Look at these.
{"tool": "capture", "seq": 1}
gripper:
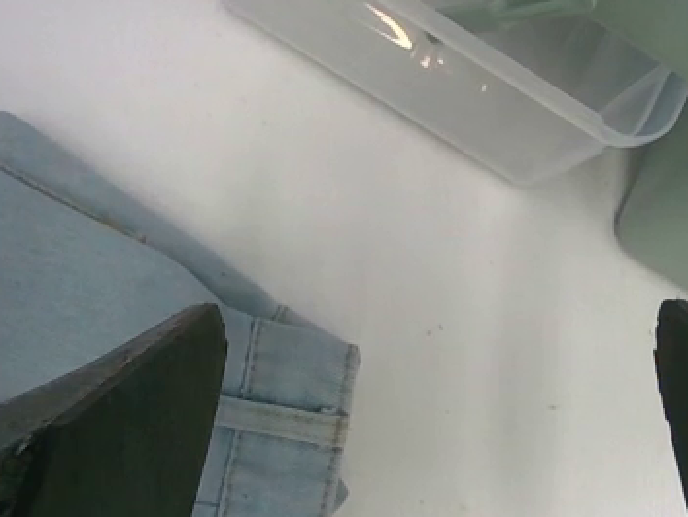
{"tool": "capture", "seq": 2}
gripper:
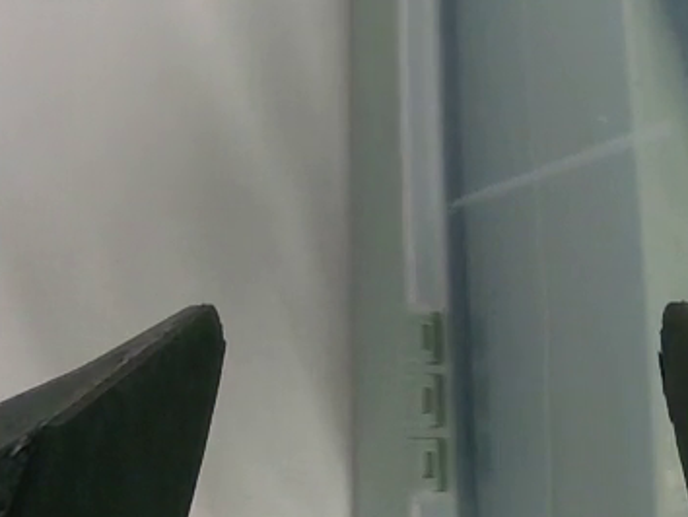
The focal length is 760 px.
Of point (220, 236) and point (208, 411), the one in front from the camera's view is point (208, 411).
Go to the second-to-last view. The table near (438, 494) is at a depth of 33.4 centimeters.
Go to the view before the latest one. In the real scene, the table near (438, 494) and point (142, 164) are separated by 19.5 centimeters, point to point.
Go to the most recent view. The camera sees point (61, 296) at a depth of 31.2 centimeters.
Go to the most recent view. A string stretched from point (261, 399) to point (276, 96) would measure 13.7 centimeters.
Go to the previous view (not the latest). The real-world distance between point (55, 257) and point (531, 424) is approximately 21.5 centimeters.
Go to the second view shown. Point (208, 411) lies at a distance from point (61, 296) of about 18.5 centimeters.
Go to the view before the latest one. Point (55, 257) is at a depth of 30.4 centimeters.
